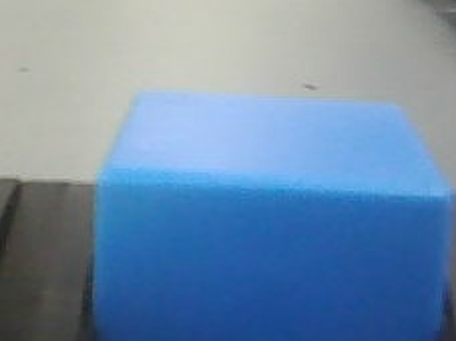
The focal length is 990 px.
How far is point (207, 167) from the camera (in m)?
0.092
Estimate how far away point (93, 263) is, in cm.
9.7
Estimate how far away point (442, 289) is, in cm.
9.5
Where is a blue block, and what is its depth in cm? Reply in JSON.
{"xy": [272, 231], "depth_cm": 9.2}
